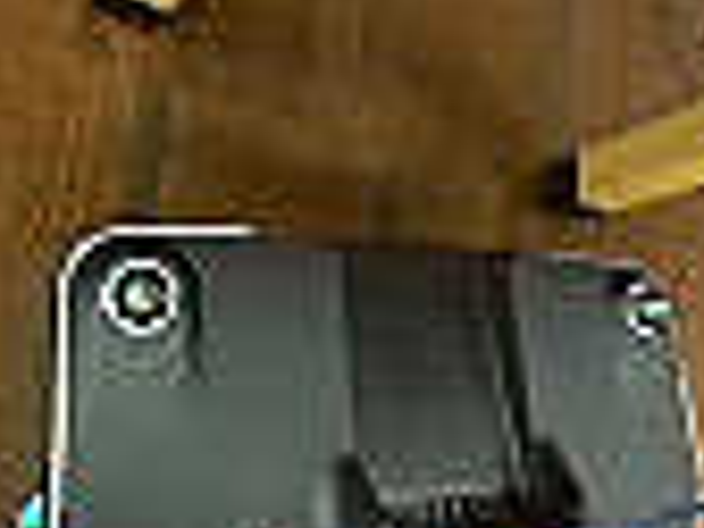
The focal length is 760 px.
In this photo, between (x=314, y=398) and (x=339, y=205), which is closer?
(x=314, y=398)

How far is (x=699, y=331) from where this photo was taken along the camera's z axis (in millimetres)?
1327

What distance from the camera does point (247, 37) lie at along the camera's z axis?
0.980 m

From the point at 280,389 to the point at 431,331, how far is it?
0.613 feet

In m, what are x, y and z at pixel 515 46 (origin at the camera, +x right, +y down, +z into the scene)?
(0.264, -0.352, 1.204)

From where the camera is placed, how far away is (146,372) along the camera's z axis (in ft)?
1.901

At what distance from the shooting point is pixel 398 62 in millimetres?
1089

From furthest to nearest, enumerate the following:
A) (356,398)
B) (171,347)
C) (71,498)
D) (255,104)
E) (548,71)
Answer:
(548,71), (255,104), (356,398), (171,347), (71,498)

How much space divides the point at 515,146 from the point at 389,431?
2.079ft

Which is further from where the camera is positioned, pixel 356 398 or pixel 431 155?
pixel 431 155

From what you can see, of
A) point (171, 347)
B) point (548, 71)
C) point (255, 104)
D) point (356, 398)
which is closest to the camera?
point (171, 347)

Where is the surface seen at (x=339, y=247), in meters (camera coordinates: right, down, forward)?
(-0.011, -0.016, 0.736)

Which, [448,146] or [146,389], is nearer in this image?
[146,389]

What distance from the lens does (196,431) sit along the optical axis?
1.919ft

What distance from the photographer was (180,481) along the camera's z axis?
0.570m

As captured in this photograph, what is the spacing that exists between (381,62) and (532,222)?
34.0 centimetres

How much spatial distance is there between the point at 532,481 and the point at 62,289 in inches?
17.70

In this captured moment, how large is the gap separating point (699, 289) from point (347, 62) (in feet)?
2.527

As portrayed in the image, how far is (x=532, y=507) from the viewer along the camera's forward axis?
2.303 ft

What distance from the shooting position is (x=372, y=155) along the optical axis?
1048 mm

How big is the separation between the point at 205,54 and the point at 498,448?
1.928ft

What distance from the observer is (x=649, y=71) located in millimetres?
1358

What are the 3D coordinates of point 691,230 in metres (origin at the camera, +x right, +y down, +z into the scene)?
(0.619, -0.061, 1.352)
